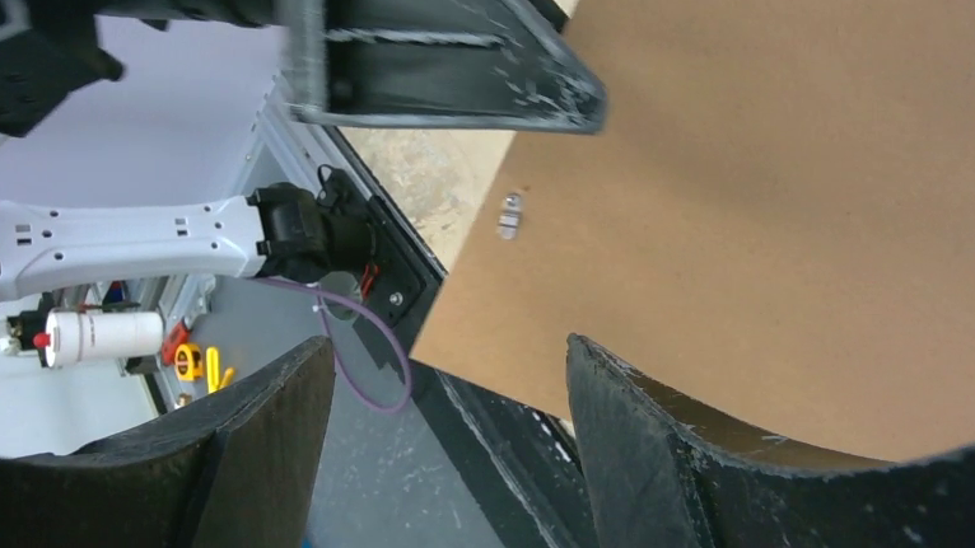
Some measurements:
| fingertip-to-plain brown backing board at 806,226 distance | 0.29 m. |
